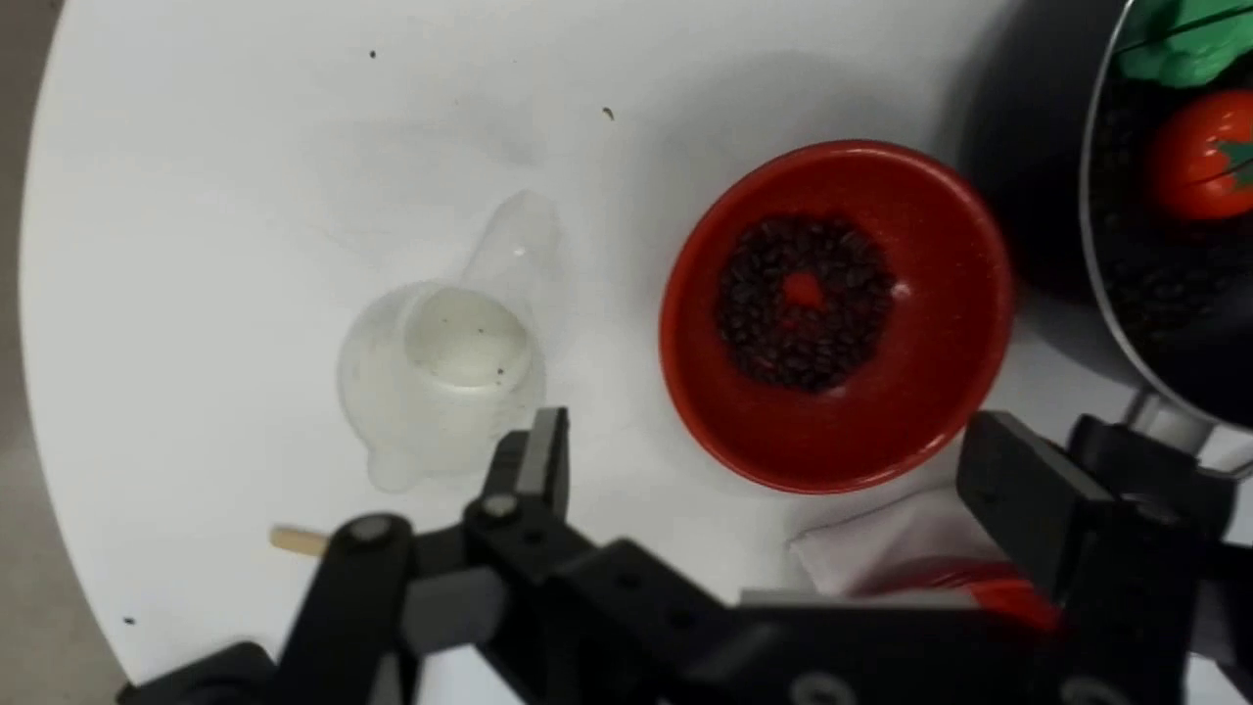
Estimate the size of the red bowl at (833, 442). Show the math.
Real size ≈ 15.9 cm
Opposite edges: (758, 481), (914, 151)
Apparent size = sqrt((914 - 758)^2 + (481 - 151)^2) = 365 px
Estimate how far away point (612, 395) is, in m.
0.384
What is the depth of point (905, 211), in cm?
33.7
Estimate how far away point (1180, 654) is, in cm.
8.2
